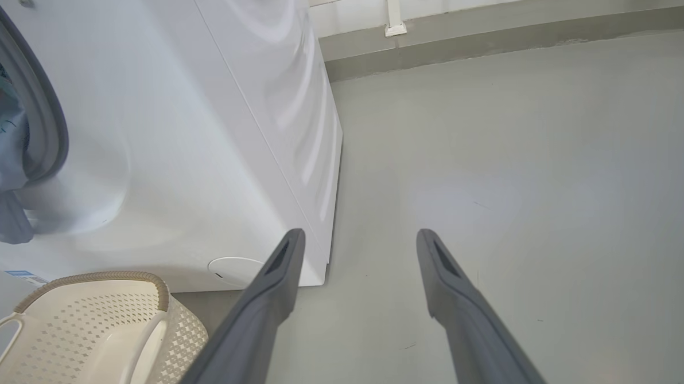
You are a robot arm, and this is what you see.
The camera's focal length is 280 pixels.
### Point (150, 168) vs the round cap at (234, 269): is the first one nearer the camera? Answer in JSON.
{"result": true}

